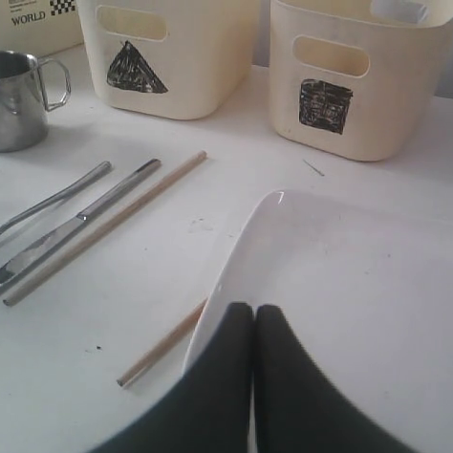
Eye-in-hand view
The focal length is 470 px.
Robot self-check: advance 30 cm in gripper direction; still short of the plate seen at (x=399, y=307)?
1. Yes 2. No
2. No
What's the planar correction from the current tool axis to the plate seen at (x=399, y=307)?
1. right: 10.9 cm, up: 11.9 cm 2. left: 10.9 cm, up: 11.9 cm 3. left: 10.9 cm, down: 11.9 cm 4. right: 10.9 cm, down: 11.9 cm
4. right: 10.9 cm, down: 11.9 cm
